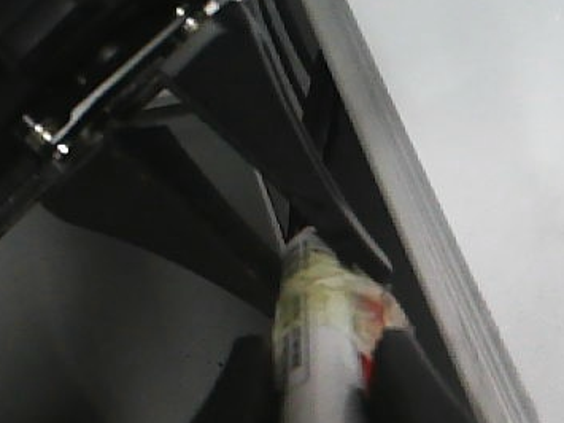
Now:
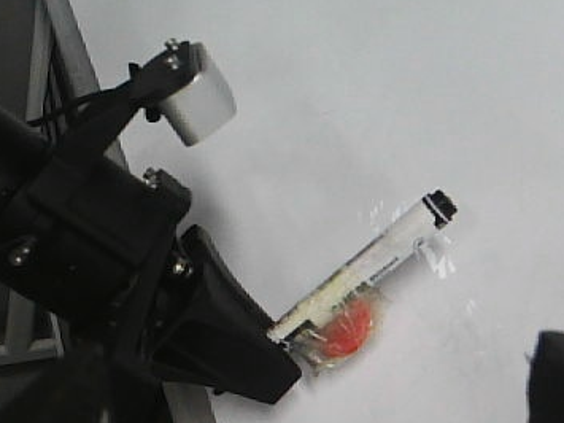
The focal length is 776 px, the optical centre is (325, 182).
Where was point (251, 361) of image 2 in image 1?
moved
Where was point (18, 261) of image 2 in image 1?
moved
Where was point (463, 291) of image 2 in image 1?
out of view
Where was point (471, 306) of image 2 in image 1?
out of view
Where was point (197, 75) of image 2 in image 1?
moved
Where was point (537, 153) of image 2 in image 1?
out of view
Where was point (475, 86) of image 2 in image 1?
out of view
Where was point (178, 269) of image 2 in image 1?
moved
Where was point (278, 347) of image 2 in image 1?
moved
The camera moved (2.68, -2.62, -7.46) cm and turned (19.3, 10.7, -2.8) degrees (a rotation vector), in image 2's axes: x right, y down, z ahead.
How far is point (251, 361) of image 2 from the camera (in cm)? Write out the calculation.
Same point in image 1: it moved, so can't triangulate
Depth ~ 33.8 cm
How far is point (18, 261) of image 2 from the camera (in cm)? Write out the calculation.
Same point in image 1: it moved, so can't triangulate
Depth ~ 29.4 cm
